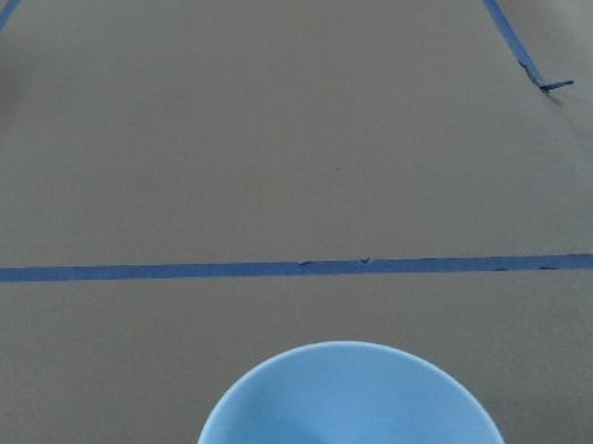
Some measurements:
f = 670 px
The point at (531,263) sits 33.3 cm from the camera.
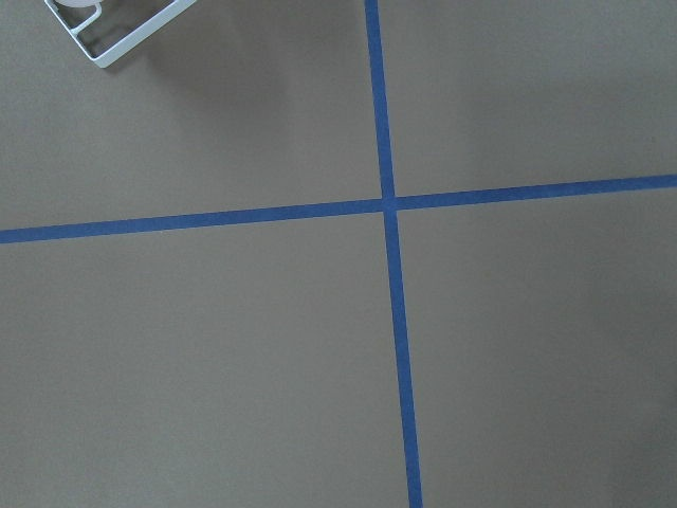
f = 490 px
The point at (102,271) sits 36.5 cm from the camera.
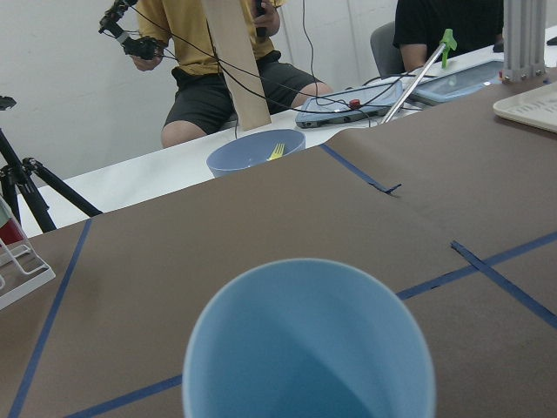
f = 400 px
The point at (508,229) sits 37.6 cm from the camera.
